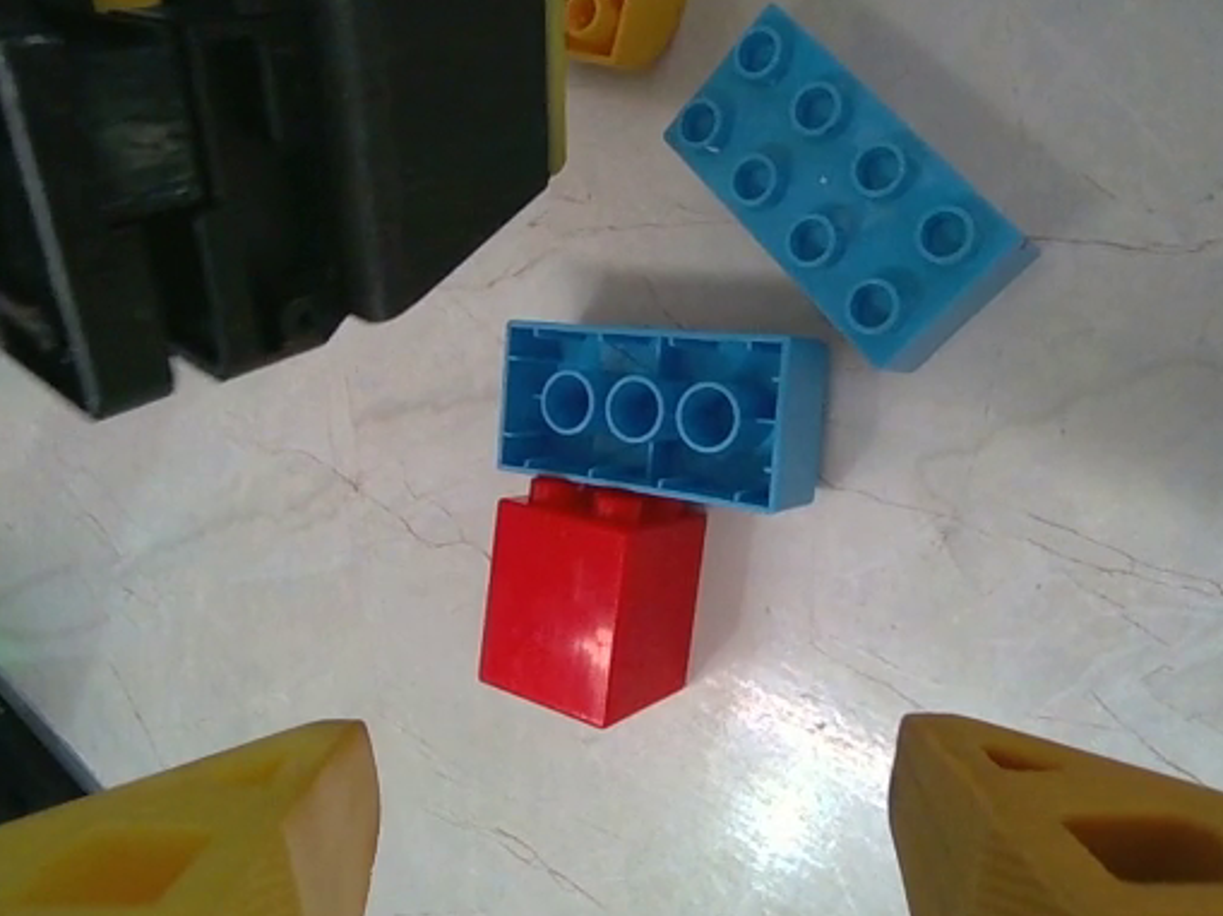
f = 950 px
Operator: Reading the image line by line, starting at the top like a page of text, which of the upturned blue lego at 664,412 or the red lego at 597,604 comes later?
1) the upturned blue lego
2) the red lego
Robot: 2)
Operator: If this image loads line by line from the top down, which of the red lego at 597,604 or the upturned blue lego at 664,412 appears on screen first?
1) the upturned blue lego
2) the red lego
Robot: 1)
